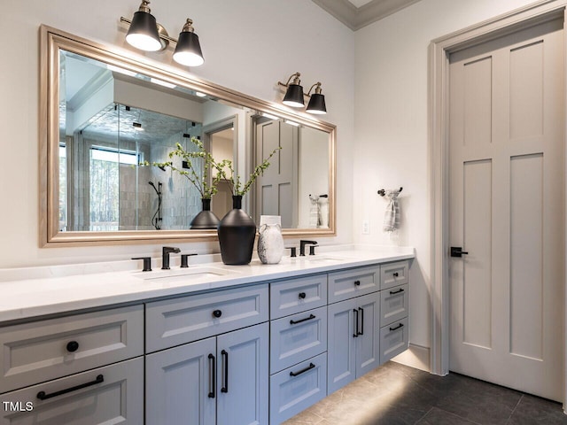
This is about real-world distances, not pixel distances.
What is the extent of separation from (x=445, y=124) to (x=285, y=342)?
1.98 m

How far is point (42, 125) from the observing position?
1425mm

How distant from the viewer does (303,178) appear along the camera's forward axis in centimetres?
263

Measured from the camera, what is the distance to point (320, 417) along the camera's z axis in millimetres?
1941

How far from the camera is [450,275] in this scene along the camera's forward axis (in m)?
2.55

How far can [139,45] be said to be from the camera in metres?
1.63

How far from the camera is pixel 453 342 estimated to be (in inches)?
99.1

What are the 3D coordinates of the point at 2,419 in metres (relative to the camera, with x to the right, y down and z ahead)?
(-0.74, 0.54, 0.90)

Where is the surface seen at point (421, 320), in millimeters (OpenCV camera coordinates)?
(1042, 821, 2576)

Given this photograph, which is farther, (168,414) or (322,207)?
(322,207)

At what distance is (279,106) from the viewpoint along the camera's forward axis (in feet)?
7.95

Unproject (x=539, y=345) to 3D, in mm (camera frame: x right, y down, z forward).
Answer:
(1615, 842, 2152)

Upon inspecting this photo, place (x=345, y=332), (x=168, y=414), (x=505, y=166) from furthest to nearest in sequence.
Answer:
(x=505, y=166), (x=345, y=332), (x=168, y=414)

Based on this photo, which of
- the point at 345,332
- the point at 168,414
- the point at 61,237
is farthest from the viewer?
the point at 345,332

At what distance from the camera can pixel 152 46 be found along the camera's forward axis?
5.38 ft

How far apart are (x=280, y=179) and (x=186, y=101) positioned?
2.75 ft

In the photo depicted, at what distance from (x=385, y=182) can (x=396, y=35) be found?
1213mm

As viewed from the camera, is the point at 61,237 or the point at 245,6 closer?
the point at 61,237

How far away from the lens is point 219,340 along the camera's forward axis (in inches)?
52.7

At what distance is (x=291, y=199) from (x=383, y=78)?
4.43 feet

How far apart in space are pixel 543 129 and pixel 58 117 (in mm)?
2701

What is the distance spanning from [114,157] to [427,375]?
98.7 inches
